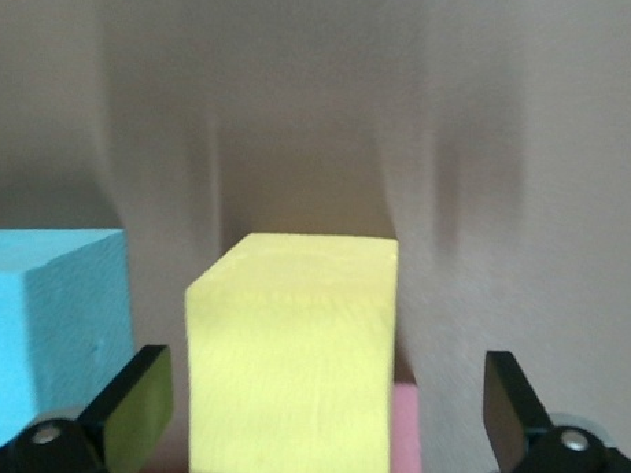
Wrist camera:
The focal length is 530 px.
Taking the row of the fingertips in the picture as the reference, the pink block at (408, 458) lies below it.
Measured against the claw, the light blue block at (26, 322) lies left.
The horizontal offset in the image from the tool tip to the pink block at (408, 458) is 2.5 centimetres to the right.
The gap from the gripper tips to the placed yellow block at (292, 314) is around 4.0 centimetres.
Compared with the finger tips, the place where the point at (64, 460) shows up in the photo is lower.
